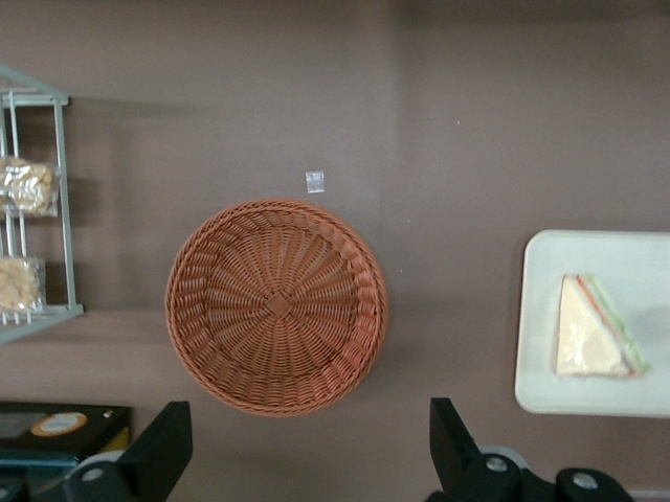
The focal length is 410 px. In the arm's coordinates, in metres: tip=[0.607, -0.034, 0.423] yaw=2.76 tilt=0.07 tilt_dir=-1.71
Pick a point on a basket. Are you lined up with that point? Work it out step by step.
Basket: pixel (277, 302)
Spot straight below the gripper: (333, 265)
Offset right in the image ≈ -0.079 m
Offset up in the image ≈ -0.053 m
Image right, in the arm's axes = (cos(yaw), sin(yaw)) = (cos(2.76), sin(2.76)) = (-0.928, 0.372)
Image up, in the arm's axes = (-sin(yaw), cos(yaw)) = (-0.372, -0.928)
Move = offset right × image right + offset up × image up = -0.079 × (-0.928, 0.372) + (-0.053) × (-0.372, -0.928) = (0.093, 0.020) m
New position = tip + move = (0.607, -0.034) + (0.093, 0.020) = (0.700, -0.014) m
Length of the move = √(0.093² + 0.020²) = 0.095 m
Lined up (within 0.02 m)? 0.095 ≥ 0.02, so no
